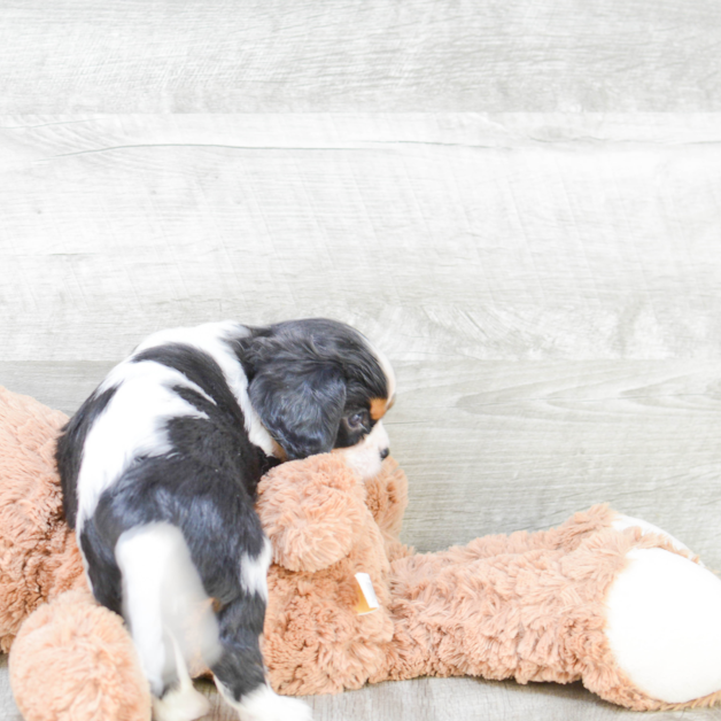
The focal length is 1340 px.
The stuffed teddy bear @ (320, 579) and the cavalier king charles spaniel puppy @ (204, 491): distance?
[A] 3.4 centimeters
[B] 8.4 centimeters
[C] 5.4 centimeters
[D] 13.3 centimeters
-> [D]
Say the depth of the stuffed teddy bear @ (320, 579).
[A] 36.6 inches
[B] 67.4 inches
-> [A]
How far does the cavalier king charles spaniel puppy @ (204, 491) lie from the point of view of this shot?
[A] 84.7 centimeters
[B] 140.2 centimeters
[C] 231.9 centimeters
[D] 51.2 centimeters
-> [A]
